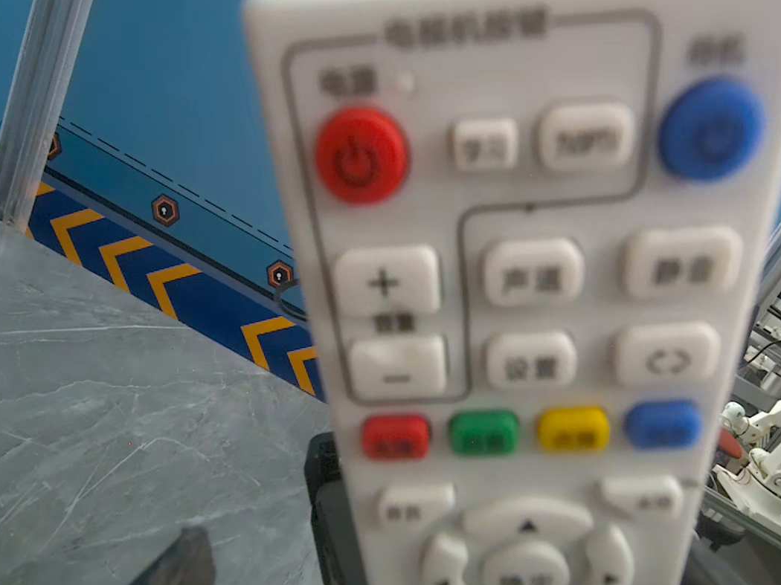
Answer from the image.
If the gripper's fingertips can go 37 mm, is the long white plastic remote control too far away to reach in a straight line? -> Yes
In the picture, would the red button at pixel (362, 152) be moved right or left to get to the long white plastic remote control? -> Right
